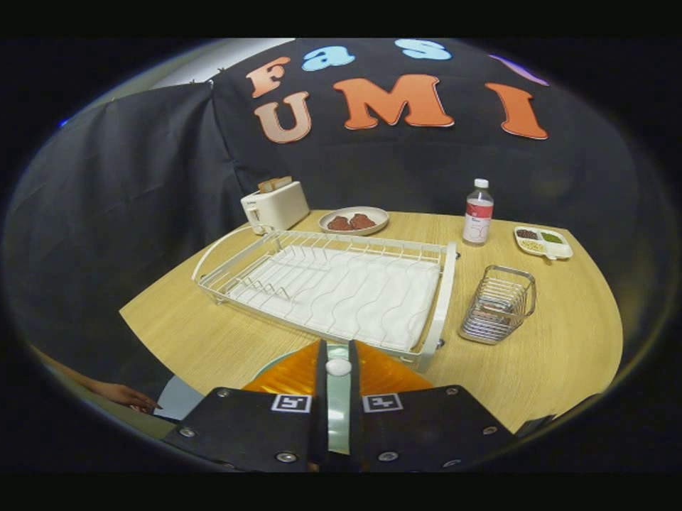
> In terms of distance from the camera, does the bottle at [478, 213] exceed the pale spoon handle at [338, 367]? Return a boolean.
True
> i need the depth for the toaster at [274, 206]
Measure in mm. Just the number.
553
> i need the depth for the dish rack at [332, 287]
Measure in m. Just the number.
0.372
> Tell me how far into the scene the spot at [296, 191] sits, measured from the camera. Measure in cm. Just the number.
63.0
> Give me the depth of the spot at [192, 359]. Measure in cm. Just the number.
25.0
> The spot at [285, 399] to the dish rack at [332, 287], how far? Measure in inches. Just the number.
12.0
